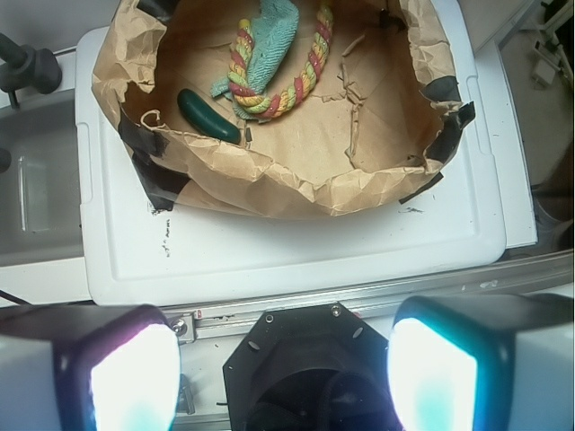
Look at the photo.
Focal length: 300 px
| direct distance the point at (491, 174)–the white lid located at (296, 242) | 0.207 meters |
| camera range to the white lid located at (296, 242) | 0.285 meters |
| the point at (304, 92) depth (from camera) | 0.284 meters |
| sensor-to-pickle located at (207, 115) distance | 0.275 meters |
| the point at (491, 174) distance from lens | 0.283 meters |
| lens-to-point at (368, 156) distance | 0.284 meters |
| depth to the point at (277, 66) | 0.276 meters |
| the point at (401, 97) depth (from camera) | 0.278 meters |
